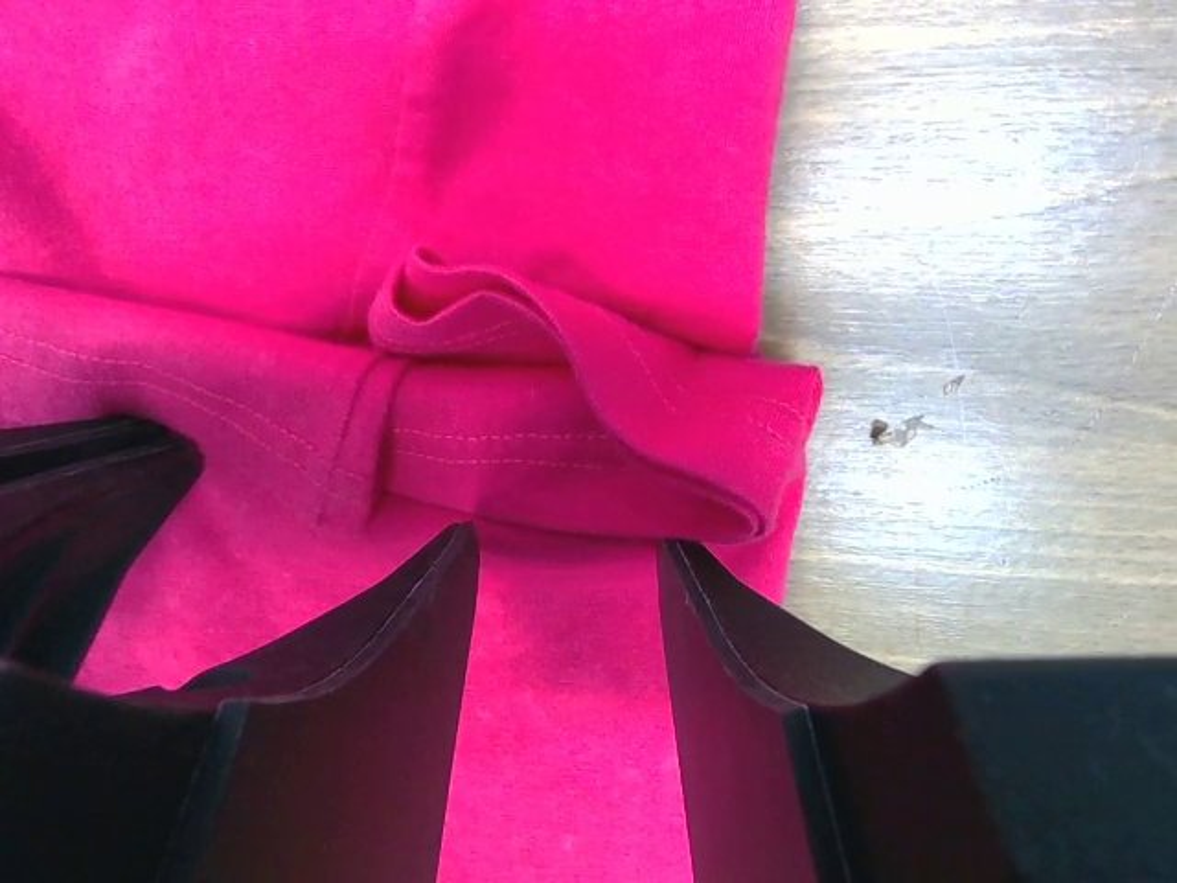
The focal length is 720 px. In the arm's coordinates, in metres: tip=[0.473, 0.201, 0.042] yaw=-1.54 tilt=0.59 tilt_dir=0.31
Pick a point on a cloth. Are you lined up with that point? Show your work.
Cloth: at (423, 256)
Spot straight below the gripper: (566, 536)
Error right in the image ~ -0.027 m
Error up in the image ~ 0.057 m
Image right, in the arm's axes = (cos(yaw), sin(yaw)) = (cos(-1.54), sin(-1.54)) = (0.031, -1.000)
Image up, in the arm's axes = (-sin(yaw), cos(yaw)) = (1.000, 0.031)
Move = error right * image right + error up * image up = -0.027 * (0.031, -1.000) + 0.057 * (1.000, 0.031) = (0.056, 0.029) m
New position = tip + move = (0.473, 0.201) + (0.056, 0.029) = (0.529, 0.230) m
Length of the move = sqrt(0.056**2 + 0.029**2) = 0.063 m
Lined up (within 0.02 m)? 0.063 >= 0.02, so no
